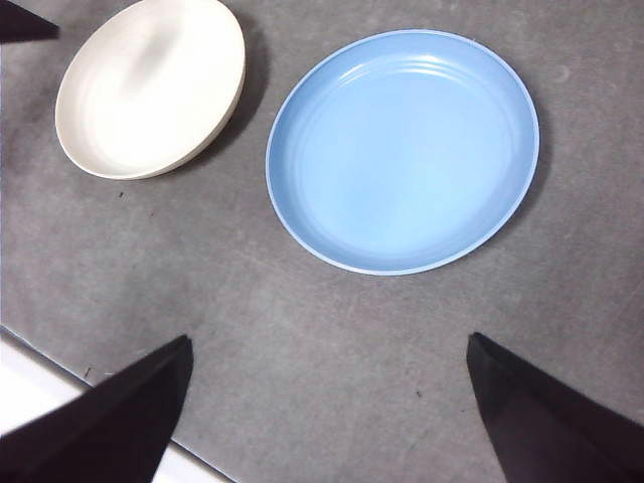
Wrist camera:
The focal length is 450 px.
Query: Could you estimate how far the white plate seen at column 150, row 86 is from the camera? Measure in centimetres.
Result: 45 centimetres.
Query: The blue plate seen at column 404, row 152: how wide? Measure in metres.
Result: 0.20 metres.
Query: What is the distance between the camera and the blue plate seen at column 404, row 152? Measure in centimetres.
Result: 36 centimetres.
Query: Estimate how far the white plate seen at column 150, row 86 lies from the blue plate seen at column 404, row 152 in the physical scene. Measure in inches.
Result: 10 inches.
